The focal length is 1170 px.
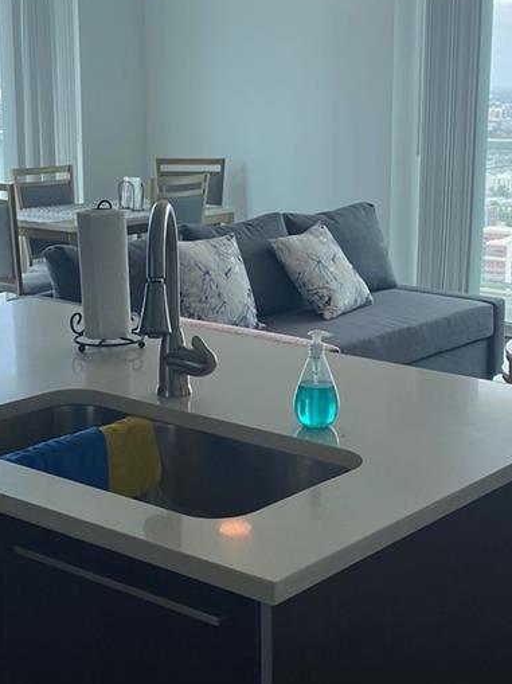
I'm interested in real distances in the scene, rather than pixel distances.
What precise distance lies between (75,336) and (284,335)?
1.95 meters

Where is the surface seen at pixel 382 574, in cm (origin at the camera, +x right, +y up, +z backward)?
(17, -31, -157)

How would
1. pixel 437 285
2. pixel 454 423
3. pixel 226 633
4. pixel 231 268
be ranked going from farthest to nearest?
pixel 437 285, pixel 231 268, pixel 454 423, pixel 226 633

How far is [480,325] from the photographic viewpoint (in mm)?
5118

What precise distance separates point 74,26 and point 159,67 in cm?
69

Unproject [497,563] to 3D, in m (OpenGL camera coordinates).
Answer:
(0.37, -0.34, -1.80)

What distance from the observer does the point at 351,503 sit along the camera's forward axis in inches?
64.0

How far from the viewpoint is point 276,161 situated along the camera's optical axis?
23.7 feet

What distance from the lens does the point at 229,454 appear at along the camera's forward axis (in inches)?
82.6

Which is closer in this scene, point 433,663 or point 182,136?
point 433,663

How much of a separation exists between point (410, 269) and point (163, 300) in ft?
16.0

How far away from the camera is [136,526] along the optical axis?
1.56m

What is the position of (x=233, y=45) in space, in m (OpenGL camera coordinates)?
(-0.14, 1.86, -7.26)

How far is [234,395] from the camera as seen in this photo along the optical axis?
7.22ft

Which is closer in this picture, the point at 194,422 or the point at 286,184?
the point at 194,422

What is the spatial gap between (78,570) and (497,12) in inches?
216

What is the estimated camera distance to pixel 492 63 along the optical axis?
648 centimetres

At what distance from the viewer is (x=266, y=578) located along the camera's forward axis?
1.38 metres

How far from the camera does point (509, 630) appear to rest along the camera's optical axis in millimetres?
1861

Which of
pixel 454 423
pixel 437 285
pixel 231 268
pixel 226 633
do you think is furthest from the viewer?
pixel 437 285

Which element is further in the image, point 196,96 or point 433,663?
point 196,96

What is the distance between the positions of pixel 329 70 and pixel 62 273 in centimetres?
313

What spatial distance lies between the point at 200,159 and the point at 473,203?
1758 mm
